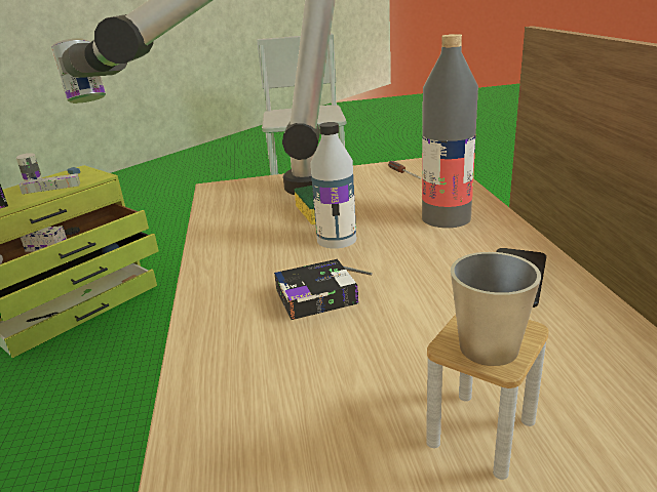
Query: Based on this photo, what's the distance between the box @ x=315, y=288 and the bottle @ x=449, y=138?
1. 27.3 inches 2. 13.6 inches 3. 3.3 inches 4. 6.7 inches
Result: 2. 13.6 inches
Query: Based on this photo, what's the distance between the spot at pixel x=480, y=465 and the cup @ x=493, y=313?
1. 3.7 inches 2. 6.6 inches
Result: 2. 6.6 inches
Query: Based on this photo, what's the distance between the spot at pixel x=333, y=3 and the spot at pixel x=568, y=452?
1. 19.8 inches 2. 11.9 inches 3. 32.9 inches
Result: 3. 32.9 inches
